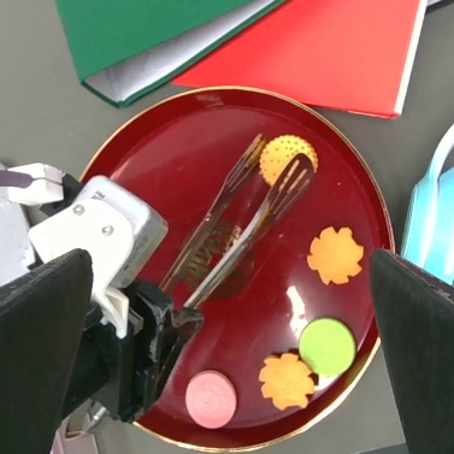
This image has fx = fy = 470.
Which gripper side, right or left, should face away from the orange cookie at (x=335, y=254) for a sideways push, as the camera sees it? Answer: left
If only the left half of the picture were kept, would the orange cookie be cropped out? Answer: yes
